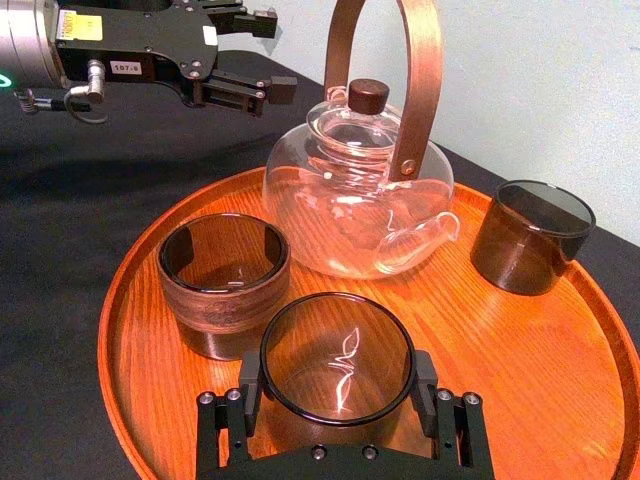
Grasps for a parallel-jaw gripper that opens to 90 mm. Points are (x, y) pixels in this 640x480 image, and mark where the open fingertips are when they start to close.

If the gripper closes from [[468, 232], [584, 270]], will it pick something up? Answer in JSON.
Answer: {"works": true}

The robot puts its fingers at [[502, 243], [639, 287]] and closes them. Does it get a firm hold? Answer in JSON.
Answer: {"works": false, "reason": "finger_hits_object"}

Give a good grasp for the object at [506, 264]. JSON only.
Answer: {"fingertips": [[470, 214], [592, 261]]}

